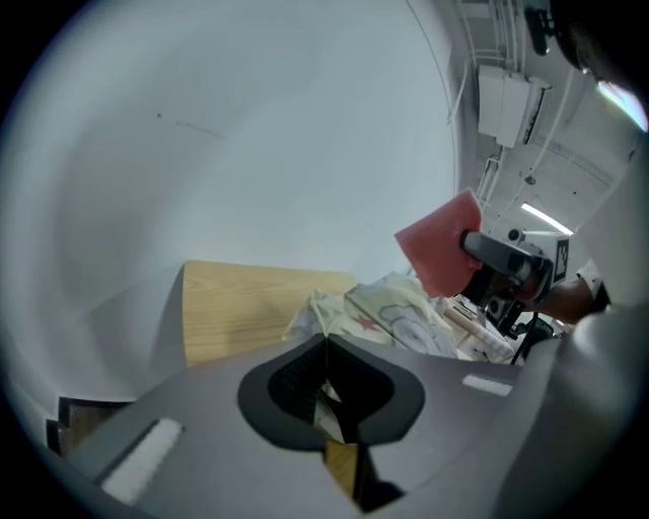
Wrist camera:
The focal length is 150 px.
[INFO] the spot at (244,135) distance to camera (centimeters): 22.3
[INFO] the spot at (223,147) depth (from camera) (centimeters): 21.1
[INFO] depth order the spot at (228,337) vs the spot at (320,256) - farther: spot at (320,256)
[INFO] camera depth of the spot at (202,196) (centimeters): 22.9
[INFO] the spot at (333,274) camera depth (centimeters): 58.5
